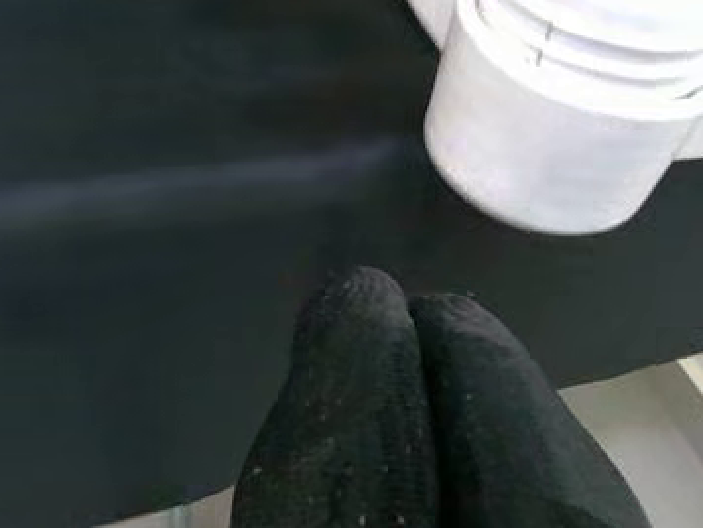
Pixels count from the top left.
1. In three-dimensional space, how far apart are the point at column 396, row 400 and the point at column 310, row 341 (m)?
Approx. 0.014 m.
2. In three-dimensional space, how far apart are the point at column 404, row 420 and the point at column 442, row 406 (m)?
Approx. 0.007 m.
3. In three-dimensional space, how far apart are the point at column 361, row 389 and the point at column 353, row 286 (m)?
Approx. 0.020 m.
4. Guess how far the point at column 310, row 341 is from the lens. [m]
Approx. 0.080 m.
5. how far away is the point at column 353, row 286 from the camera in this shot
[m]
Approx. 0.087 m.
